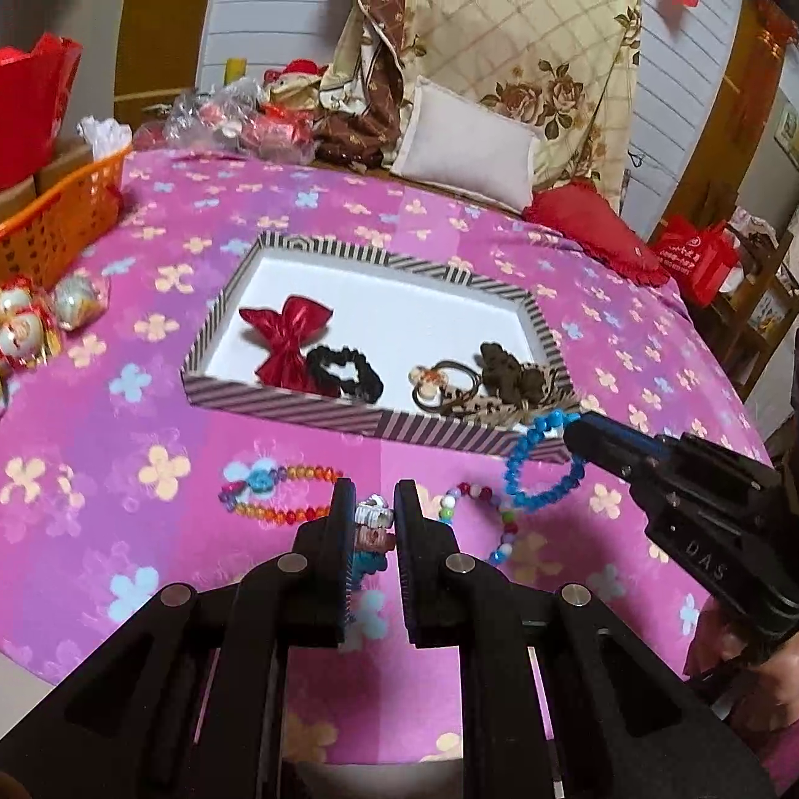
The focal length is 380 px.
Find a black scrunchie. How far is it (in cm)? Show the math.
Location: (368, 386)
Edges: (306, 364), (380, 380)
Span in pixels = sqrt((380 - 306)^2 + (380 - 364)^2) = 76 px
True span ≈ 6.3 cm
Distance = focal length * true span / span in pixels = 380 * 6.3 / 76 = 31.5 cm
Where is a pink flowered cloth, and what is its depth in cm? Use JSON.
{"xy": [88, 503], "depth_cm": 19.9}
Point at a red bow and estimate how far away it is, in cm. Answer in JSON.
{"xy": [303, 317], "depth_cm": 32.3}
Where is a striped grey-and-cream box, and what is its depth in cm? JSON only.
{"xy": [208, 392], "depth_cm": 25.6}
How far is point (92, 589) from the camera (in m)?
0.166
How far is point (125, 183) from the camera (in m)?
0.476
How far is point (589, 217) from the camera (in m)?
0.791
